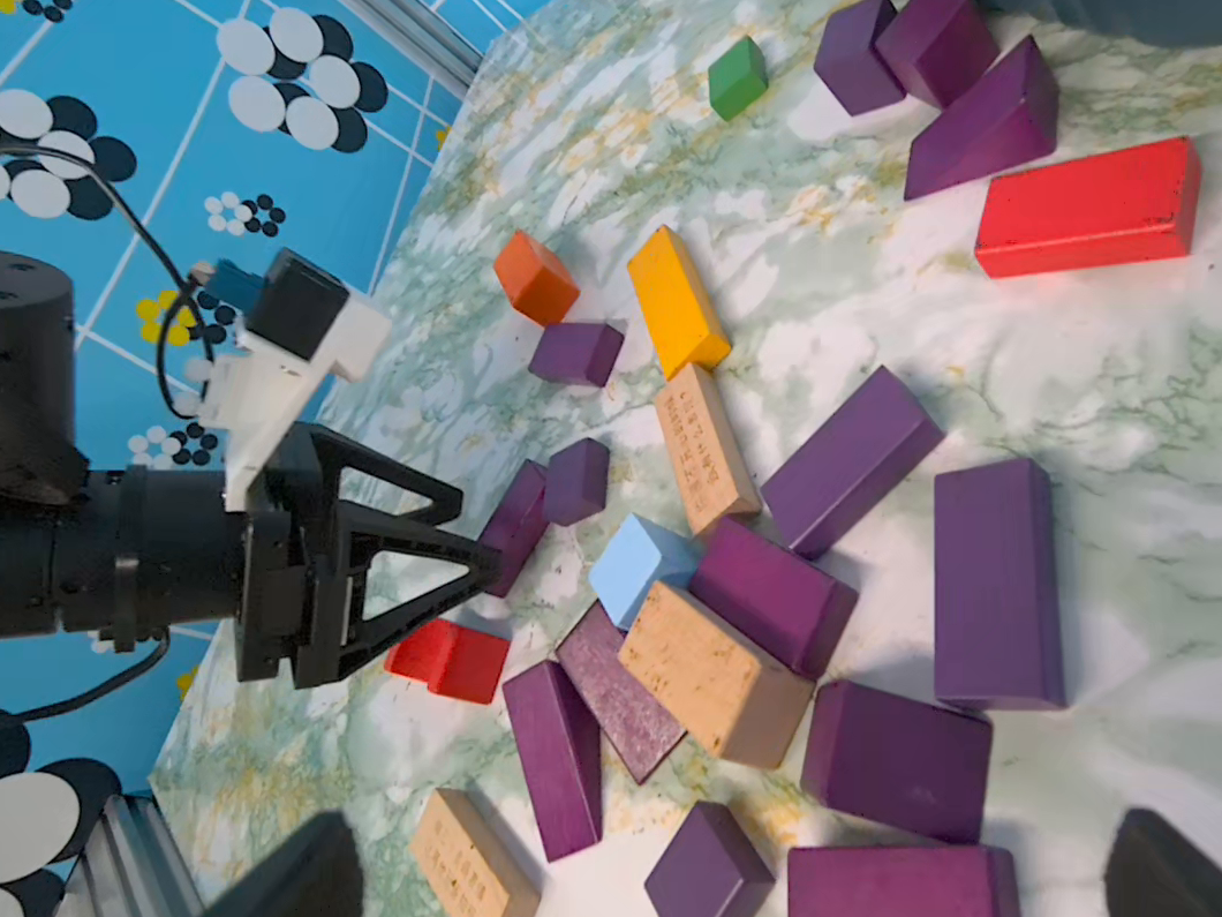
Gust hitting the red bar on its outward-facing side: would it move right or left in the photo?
left
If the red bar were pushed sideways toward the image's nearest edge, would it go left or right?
right
